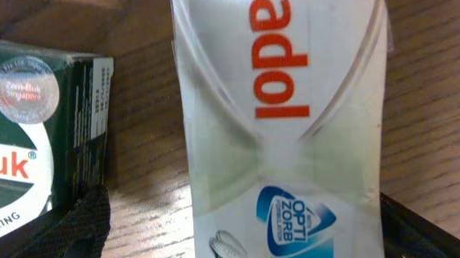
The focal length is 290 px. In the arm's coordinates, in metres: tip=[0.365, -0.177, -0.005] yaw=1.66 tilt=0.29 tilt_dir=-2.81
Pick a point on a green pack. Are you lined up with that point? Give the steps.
Green pack: pixel (33, 92)
Where the gripper would land: (232, 210)
Error right in the image ~ -0.050 m
Error up in the image ~ 0.041 m
Image right, in the arm's axes = (cos(yaw), sin(yaw)) = (cos(1.66), sin(1.66)) = (-0.089, 0.996)
Image up, in the arm's axes = (-sin(yaw), cos(yaw)) = (-0.996, -0.089)
Move = error right * image right + error up * image up = -0.050 * (-0.089, 0.996) + 0.041 * (-0.996, -0.089) = (-0.036, -0.053) m
Target = tip + move = (0.365, -0.177) + (-0.036, -0.053) = (0.329, -0.230) m
Length of the move = sqrt((-0.036)**2 + (-0.053)**2) = 0.064 m
Lined up (within 0.02 m)? 0.064 >= 0.02, so no
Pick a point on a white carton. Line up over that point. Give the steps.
White carton: pixel (280, 12)
Where the gripper would land: (232, 210)
Error right in the image ~ 0.012 m
Error up in the image ~ 0.058 m
Image right, in the arm's axes = (cos(yaw), sin(yaw)) = (cos(1.66), sin(1.66)) = (-0.089, 0.996)
Image up, in the arm's axes = (-sin(yaw), cos(yaw)) = (-0.996, -0.089)
Move = error right * image right + error up * image up = 0.012 * (-0.089, 0.996) + 0.058 * (-0.996, -0.089) = (-0.059, 0.007) m
Target = tip + move = (0.365, -0.177) + (-0.059, 0.007) = (0.306, -0.170) m
Length of the move = sqrt((-0.059)**2 + 0.007**2) = 0.059 m
Lined up already (within 0.02 m)? 0.059 >= 0.02, so no
